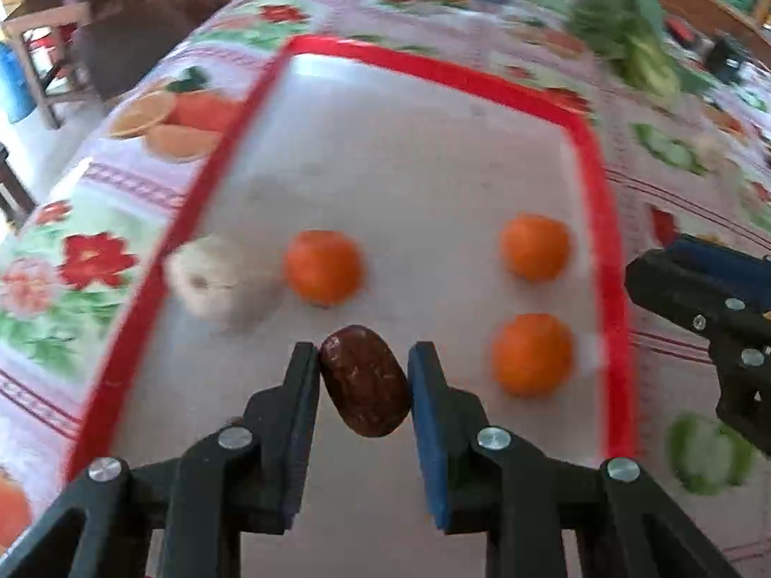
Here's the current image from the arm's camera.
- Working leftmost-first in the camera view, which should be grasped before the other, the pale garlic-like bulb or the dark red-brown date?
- The pale garlic-like bulb.
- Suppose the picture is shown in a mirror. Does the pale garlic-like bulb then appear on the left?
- No.
